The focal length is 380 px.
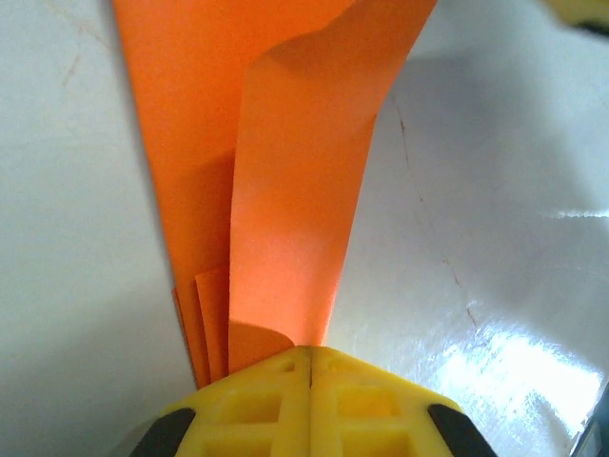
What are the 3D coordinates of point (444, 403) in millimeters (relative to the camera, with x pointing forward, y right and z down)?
(65, 24, 31)

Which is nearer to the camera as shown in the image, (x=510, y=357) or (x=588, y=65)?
(x=510, y=357)

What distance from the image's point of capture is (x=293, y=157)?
0.086 meters

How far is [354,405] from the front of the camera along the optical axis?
7.2 cm

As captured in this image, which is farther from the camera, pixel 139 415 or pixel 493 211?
pixel 493 211

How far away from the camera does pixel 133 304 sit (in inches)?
2.84

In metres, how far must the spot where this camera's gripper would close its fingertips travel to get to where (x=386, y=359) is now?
0.031

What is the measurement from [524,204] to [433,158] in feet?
0.209

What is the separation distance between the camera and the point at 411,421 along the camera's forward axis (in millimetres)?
60

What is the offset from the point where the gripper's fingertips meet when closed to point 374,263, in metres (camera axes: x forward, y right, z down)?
(0.015, 0.019, -0.025)

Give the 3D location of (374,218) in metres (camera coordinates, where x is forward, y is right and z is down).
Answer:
(0.107, 0.020, -0.003)

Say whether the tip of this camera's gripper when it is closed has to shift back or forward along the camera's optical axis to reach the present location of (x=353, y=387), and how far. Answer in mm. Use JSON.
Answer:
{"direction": "back", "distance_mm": 23}

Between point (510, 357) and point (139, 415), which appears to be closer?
point (139, 415)

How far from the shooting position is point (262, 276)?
82 mm

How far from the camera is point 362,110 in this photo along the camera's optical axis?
0.099 metres

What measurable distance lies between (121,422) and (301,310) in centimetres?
4.3

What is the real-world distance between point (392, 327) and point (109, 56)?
99mm

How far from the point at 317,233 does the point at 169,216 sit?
3.5cm

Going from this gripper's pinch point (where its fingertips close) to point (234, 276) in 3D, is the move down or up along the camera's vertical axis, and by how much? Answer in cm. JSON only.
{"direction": "up", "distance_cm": 2.5}

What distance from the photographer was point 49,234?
0.209 ft

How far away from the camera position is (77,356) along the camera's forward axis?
67 mm

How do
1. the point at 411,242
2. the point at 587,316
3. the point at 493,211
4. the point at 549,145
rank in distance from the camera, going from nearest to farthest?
the point at 411,242
the point at 493,211
the point at 549,145
the point at 587,316

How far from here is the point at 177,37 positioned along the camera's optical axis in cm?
7.1

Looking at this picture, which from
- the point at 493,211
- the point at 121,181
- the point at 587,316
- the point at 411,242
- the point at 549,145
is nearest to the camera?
the point at 121,181

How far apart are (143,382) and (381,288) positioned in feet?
0.220

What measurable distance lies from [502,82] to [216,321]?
136mm

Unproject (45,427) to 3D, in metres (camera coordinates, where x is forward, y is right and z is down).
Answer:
(0.065, -0.046, 0.035)
